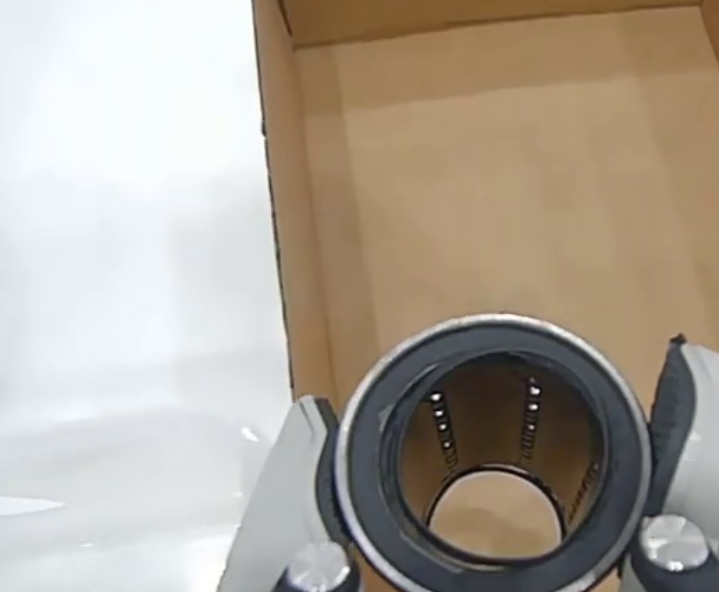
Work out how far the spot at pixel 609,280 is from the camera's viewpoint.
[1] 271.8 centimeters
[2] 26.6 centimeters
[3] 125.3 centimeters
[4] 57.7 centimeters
[2] 26.6 centimeters
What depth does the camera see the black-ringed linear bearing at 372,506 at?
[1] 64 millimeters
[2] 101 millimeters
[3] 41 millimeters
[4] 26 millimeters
[2] 101 millimeters
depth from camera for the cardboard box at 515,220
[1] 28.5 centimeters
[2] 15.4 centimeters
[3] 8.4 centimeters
[1] 28.5 centimeters
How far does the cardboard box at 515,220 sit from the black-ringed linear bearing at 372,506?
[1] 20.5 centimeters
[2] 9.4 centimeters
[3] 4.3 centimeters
[1] 20.5 centimeters
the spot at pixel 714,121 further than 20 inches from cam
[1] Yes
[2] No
[2] No
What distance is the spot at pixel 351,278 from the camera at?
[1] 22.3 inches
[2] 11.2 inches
[2] 11.2 inches
